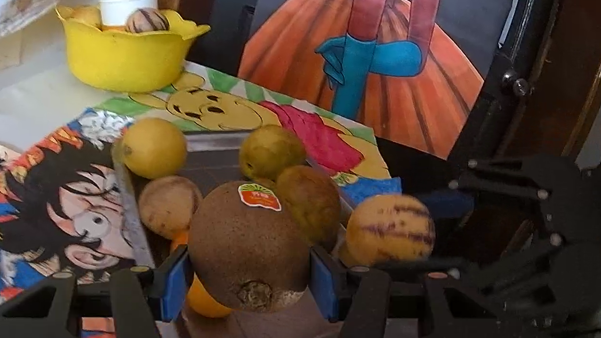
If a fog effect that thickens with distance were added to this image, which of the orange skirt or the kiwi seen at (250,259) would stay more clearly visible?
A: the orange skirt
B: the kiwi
B
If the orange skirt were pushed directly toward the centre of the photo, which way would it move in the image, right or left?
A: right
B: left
B
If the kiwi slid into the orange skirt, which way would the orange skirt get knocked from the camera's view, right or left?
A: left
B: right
B
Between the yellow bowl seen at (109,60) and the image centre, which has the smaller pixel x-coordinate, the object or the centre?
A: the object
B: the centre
A
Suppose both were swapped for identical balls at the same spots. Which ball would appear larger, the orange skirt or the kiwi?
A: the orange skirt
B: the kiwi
B
